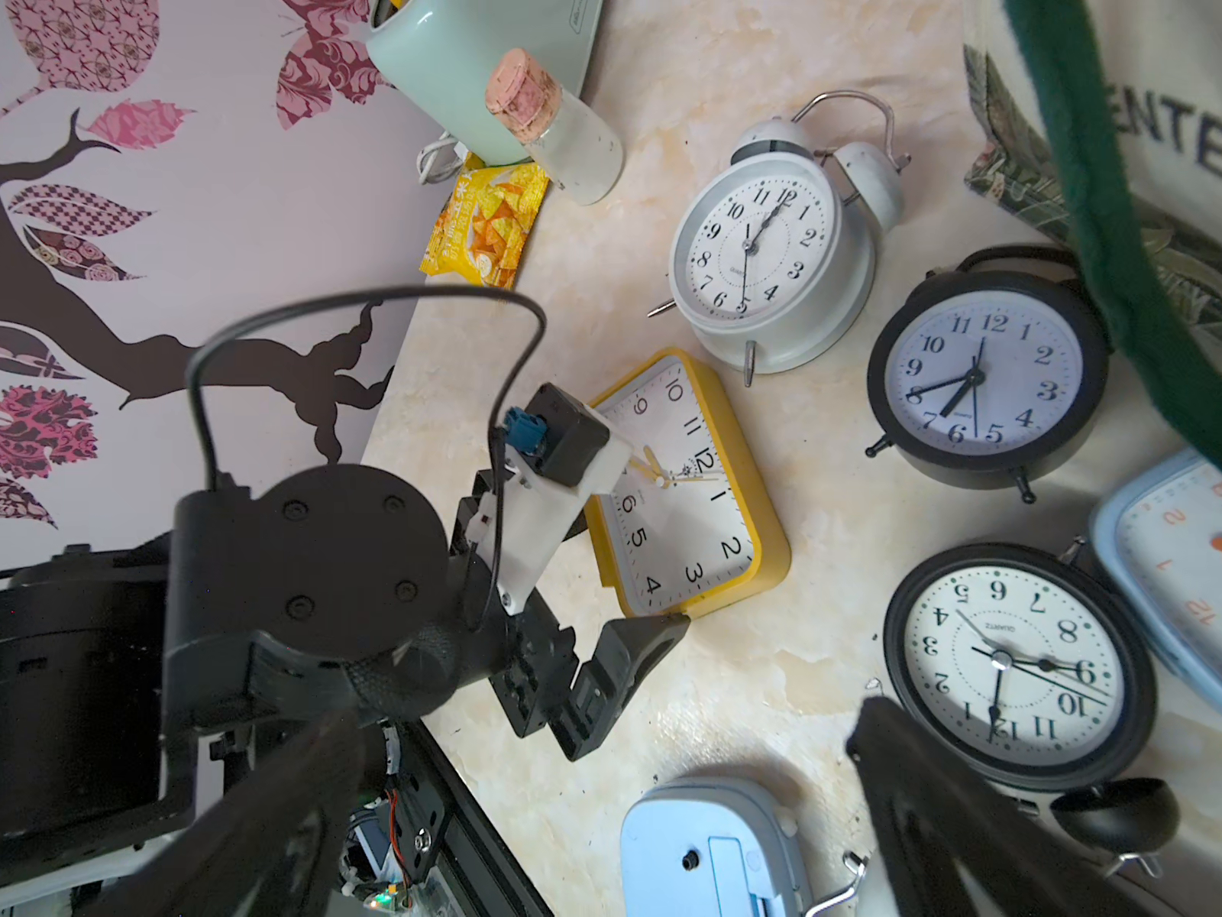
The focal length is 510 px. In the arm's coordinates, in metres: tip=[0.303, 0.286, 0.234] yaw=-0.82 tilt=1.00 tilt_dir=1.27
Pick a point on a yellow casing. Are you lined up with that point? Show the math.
Yellow casing: pixel (766, 571)
Where the gripper would land, going straight down: (880, 678)
Gap right in the picture ≈ -0.042 m
Gap up in the picture ≈ 0.050 m
Picture right, in the arm's axes = (cos(yaw), sin(yaw)) = (cos(-0.82), sin(-0.82)) = (0.682, -0.731)
Picture up, in the arm's axes = (-sin(yaw), cos(yaw)) = (0.731, 0.682)
Move = gap right * picture right + gap up * picture up = -0.042 * (0.682, -0.731) + 0.050 * (0.731, 0.682) = (0.008, 0.065) m
Target = tip + move = (0.303, 0.286) + (0.008, 0.065) = (0.311, 0.351) m
Length of the move = sqrt(0.008^2 + 0.065^2) = 0.065 m
Lined up (within 0.02 m)? 0.065 >= 0.02, so no
